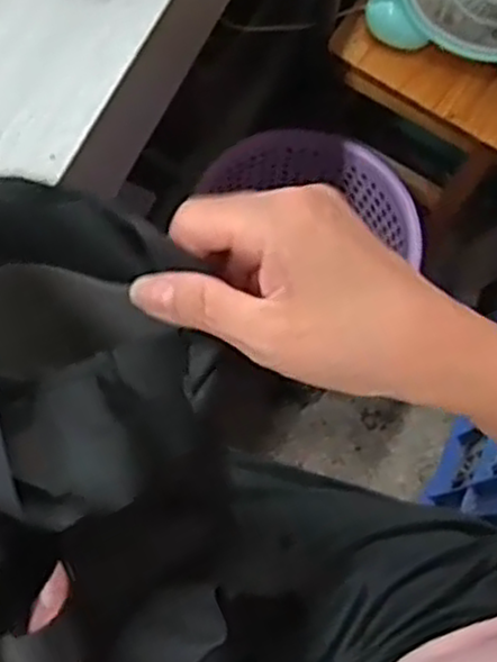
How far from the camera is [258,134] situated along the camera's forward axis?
0.952 m

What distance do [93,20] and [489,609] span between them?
15.71 inches

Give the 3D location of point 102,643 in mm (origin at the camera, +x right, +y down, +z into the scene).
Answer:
(-63, 132, 349)

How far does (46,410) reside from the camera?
0.326 metres

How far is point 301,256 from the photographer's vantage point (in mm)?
297

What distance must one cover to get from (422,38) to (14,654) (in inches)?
28.06

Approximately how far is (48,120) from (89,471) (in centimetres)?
22.9

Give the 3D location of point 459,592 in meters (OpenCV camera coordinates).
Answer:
(0.112, 0.139, 0.451)

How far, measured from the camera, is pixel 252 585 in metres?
0.371

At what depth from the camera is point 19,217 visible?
1.064 ft

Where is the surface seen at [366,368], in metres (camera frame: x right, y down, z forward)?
(0.042, 0.013, 0.299)

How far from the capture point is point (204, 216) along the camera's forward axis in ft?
1.029

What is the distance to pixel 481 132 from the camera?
82.9 centimetres

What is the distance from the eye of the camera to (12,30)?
18.35 inches

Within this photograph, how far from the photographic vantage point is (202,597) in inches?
13.81
